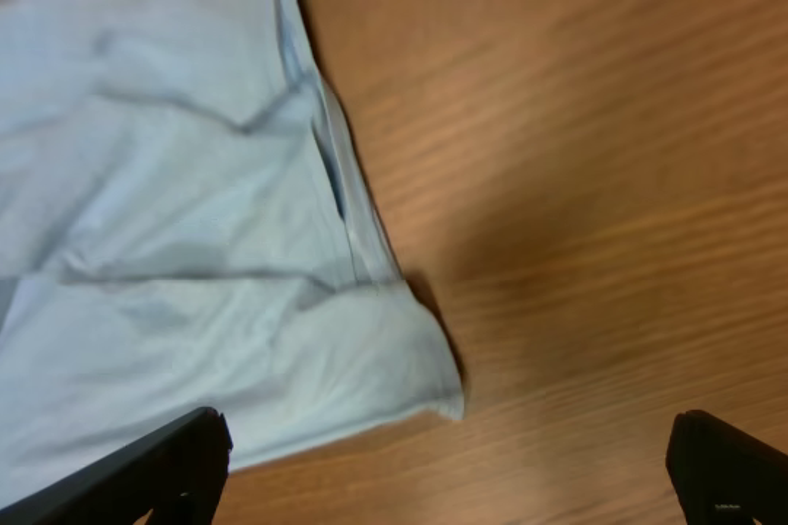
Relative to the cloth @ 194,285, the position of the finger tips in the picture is lower.
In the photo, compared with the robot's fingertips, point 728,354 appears higher.
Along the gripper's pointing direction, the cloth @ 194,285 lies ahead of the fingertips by 18.8cm.
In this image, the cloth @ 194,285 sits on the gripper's left.
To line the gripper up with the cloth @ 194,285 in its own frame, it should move 15.9cm to the left and 6.5cm down.
